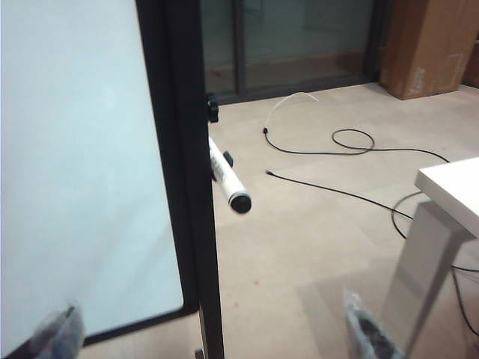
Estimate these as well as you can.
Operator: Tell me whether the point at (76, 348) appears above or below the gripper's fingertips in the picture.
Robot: Below.
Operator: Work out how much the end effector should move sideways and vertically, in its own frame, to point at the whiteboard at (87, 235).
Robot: 4.8in to the left, 4.1in down.
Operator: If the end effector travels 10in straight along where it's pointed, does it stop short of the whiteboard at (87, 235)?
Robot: No.
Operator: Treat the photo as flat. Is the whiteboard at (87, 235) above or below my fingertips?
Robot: Above.
